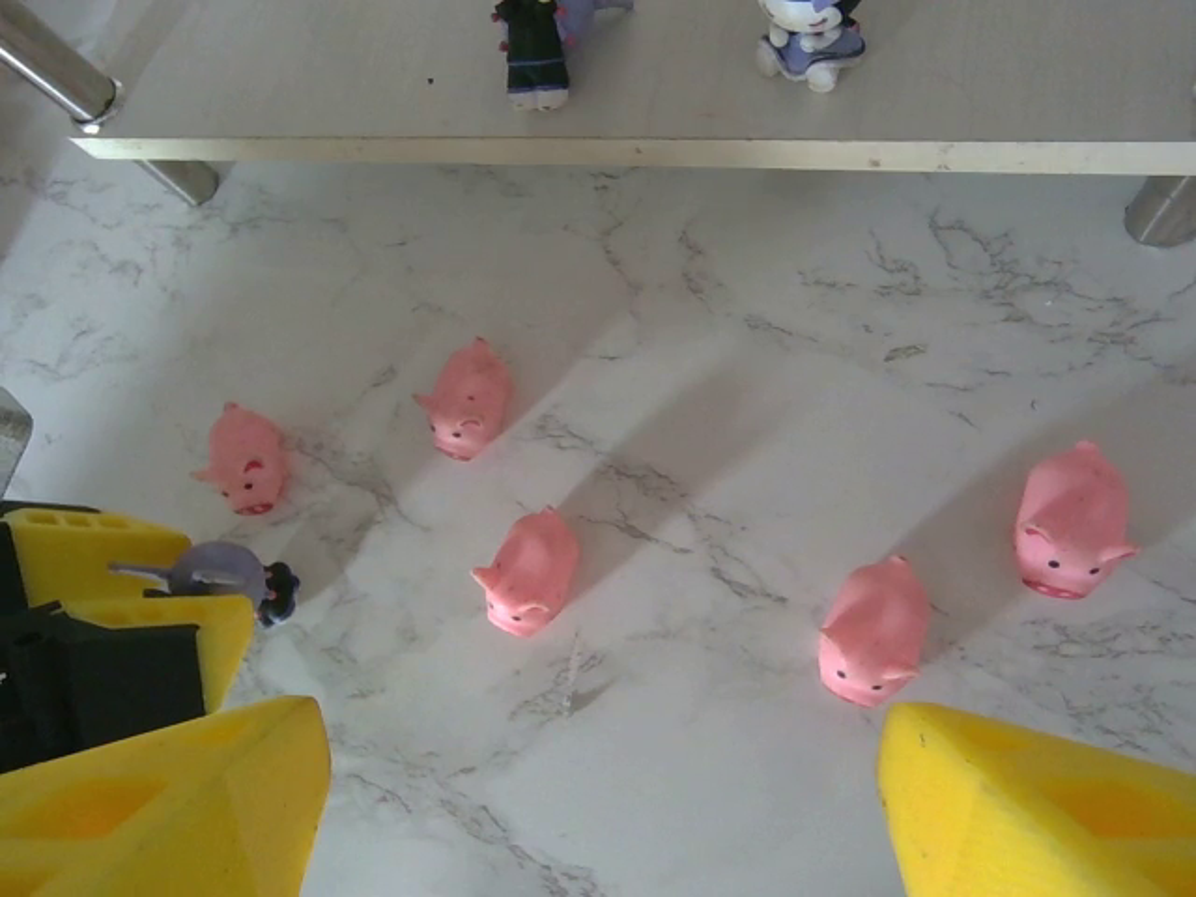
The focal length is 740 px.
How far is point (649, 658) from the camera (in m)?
0.274
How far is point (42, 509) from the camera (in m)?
0.277
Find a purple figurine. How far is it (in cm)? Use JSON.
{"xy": [811, 42], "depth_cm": 23.5}
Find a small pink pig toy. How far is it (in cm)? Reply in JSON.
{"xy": [1073, 514], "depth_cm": 22.8}
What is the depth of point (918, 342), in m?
0.282
